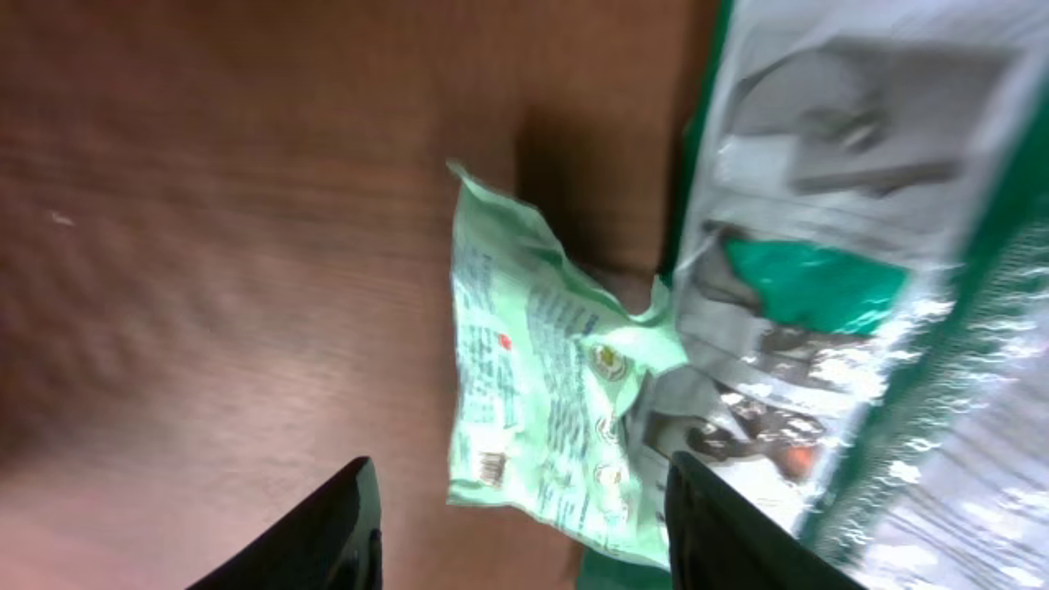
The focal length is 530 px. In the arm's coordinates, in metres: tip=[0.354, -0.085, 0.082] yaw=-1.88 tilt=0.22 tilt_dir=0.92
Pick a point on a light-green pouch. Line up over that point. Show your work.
Light-green pouch: pixel (559, 353)
Where the gripper would land: (566, 350)
Offset right in the image ≈ -0.003 m
Offset up in the image ≈ -0.002 m
Image right, in the arm's axes = (cos(yaw), sin(yaw)) = (cos(-1.88), sin(-1.88)) = (-0.304, -0.953)
Image up, in the arm's axes = (-sin(yaw), cos(yaw)) = (0.953, -0.304)
Move = offset right * image right + offset up * image up = -0.003 * (-0.304, -0.953) + (-0.002) * (0.953, -0.304) = (-0.001, 0.003) m
New position = tip + move = (0.354, -0.085) + (-0.001, 0.003) = (0.353, -0.082) m
Distance to move = sqrt((-0.001)^2 + 0.003^2) = 0.003 m
Lined up before the move (within 0.02 m)? 0.003 < 0.02, so yes
